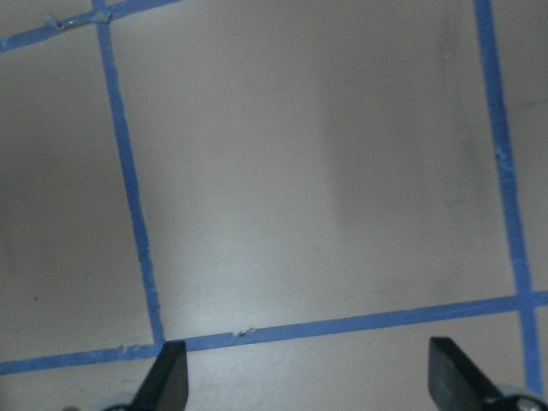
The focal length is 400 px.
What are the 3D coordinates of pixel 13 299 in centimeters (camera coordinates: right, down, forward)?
(-20.2, 7.2, 30.6)

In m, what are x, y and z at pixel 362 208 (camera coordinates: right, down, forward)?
(0.057, 0.002, 0.261)

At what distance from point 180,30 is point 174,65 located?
2.4 cm

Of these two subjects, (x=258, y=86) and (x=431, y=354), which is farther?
(x=258, y=86)

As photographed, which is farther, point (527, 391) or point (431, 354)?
point (527, 391)

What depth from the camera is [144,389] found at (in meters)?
0.113

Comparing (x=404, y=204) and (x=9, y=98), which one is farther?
(x=9, y=98)

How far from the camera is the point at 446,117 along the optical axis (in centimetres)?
24.9

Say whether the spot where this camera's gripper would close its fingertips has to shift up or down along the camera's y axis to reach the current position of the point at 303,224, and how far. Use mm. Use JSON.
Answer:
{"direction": "up", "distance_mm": 45}

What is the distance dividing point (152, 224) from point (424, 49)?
0.214 m

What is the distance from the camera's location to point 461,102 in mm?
247

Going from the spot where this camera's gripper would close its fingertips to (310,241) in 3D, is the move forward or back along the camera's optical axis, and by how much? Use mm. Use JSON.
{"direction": "forward", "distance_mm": 108}

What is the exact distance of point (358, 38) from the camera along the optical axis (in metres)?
0.253

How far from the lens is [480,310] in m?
0.255

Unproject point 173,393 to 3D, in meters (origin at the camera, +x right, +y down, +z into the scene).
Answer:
(-0.033, 0.060, 0.127)

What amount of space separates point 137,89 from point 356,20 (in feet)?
0.505

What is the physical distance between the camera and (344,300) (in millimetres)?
267

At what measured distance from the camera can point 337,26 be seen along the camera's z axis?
0.833 feet

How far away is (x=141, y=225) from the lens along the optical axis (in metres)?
0.284

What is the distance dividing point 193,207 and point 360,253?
0.118 m

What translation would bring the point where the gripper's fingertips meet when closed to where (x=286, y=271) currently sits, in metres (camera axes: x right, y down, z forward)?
(-0.005, -0.012, 0.112)

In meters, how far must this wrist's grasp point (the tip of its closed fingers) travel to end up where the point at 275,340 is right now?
0.123

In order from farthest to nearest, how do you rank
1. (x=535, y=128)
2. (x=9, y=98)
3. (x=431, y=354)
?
(x=9, y=98), (x=535, y=128), (x=431, y=354)

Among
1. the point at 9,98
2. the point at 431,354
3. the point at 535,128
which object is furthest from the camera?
the point at 9,98

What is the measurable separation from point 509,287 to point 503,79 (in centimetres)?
12.9

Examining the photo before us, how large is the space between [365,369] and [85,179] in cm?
23.8

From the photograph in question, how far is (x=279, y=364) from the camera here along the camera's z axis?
27.8 cm
